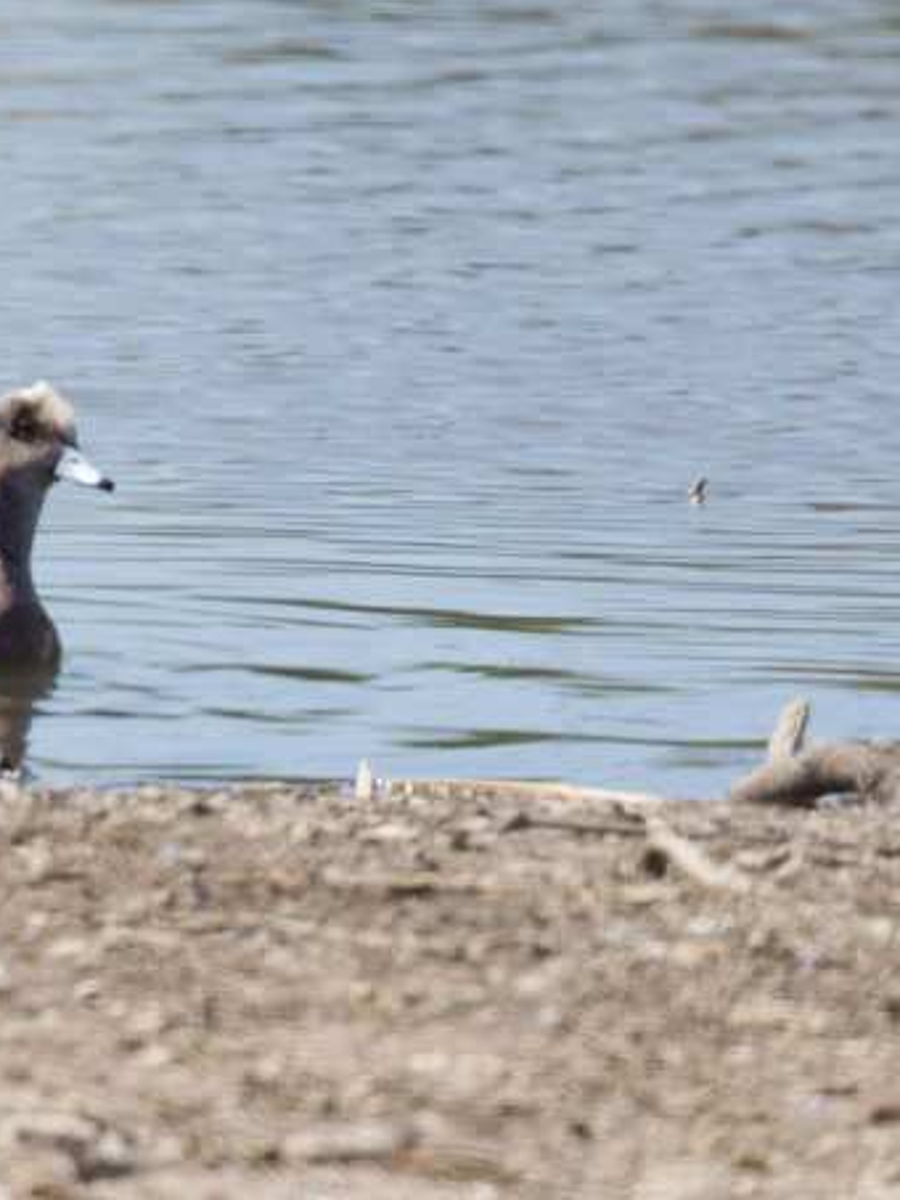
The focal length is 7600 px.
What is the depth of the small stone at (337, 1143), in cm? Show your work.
Opposite edges: (277, 1149), (412, 1138)
True size ≈ 19.5 cm
Size in pixels = √((412 - 277)² + (1149 - 1138)²) = 135 px
Distance from the camera = focal length × true size / size in pixels = 7600 × 19.5 / 135 = 1097.8 cm
